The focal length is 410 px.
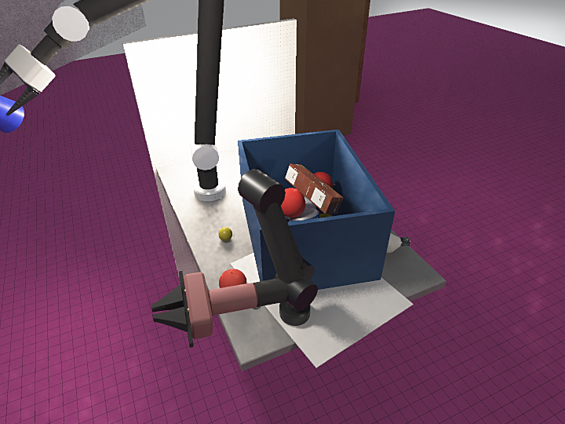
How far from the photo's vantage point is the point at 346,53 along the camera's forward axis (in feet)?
8.688

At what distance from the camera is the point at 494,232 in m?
2.167

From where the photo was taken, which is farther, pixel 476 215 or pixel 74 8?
pixel 476 215

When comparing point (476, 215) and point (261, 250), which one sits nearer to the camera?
point (261, 250)

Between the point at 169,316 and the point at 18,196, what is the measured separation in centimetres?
234.7

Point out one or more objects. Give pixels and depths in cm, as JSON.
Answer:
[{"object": "box", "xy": [314, 188], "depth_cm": 102.8}]

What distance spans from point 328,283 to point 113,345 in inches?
42.64

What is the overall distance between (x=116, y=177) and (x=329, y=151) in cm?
184.6

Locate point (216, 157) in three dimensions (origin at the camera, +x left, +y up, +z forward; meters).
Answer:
(0.197, 0.164, 1.221)

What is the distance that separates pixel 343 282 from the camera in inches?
39.80

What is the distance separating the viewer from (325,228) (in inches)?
35.00

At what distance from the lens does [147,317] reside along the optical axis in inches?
68.54

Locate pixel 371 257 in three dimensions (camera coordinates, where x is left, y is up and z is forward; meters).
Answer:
(-0.212, -0.108, 0.975)

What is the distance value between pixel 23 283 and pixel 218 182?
4.086ft

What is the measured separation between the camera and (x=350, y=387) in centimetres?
149.4

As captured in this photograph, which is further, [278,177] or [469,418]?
[469,418]

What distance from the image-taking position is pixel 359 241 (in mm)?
934

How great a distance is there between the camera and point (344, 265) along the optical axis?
973mm
